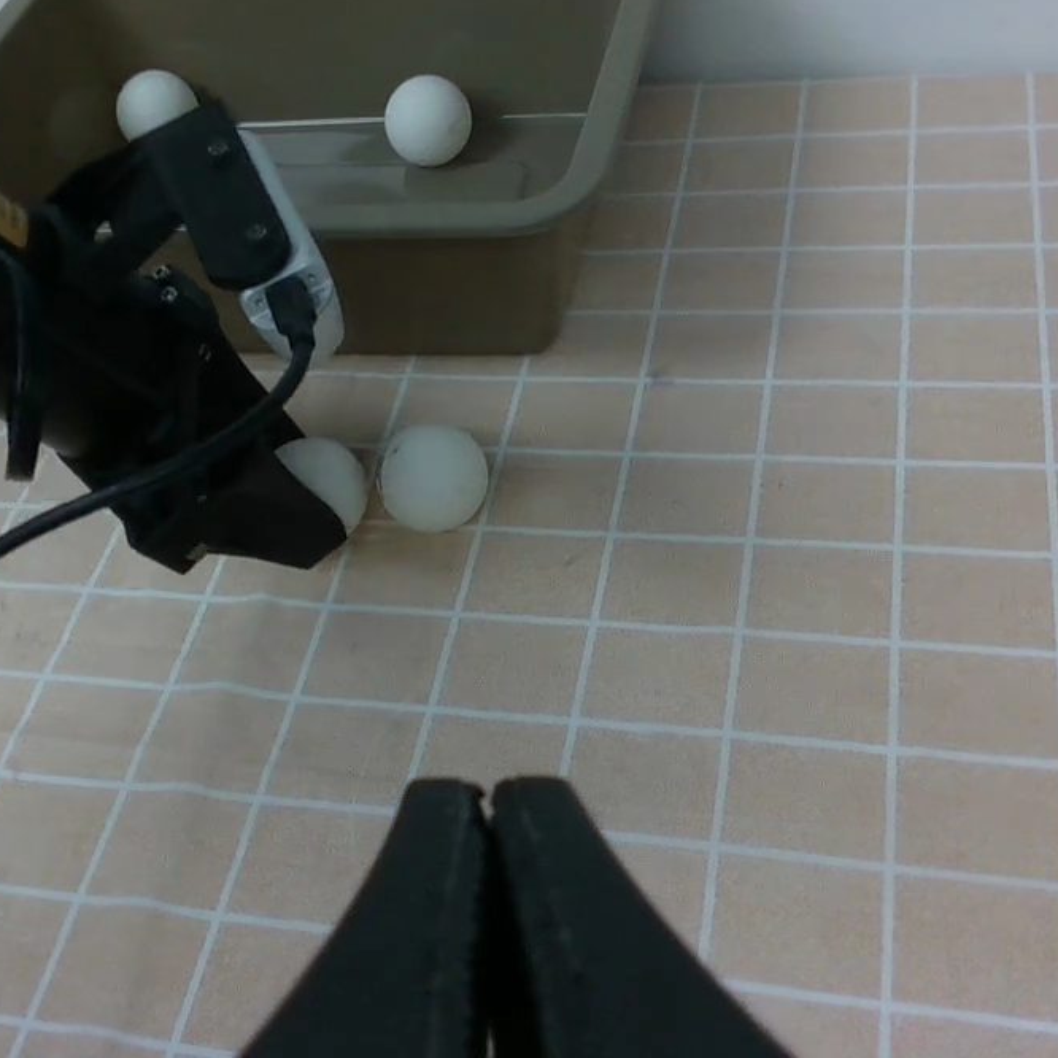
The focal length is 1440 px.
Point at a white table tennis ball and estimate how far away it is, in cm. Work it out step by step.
Pixel: (428, 123)
Edge pixels: (428, 75), (428, 166)
Size in pixels = 166 − 75 = 91 px
True size ≈ 4.0 cm
Distance = focal length × true size / size in pixels = 1440 × 4.0 / 91 = 63.3 cm
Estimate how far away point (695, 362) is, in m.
0.557
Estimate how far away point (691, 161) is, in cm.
64.6
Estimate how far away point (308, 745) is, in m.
0.472
